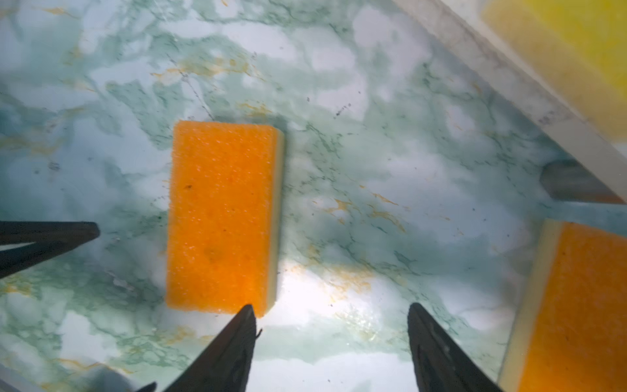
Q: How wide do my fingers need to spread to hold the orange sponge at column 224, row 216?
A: 7.2 centimeters
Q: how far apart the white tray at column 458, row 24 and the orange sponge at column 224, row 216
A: 15.4 centimeters
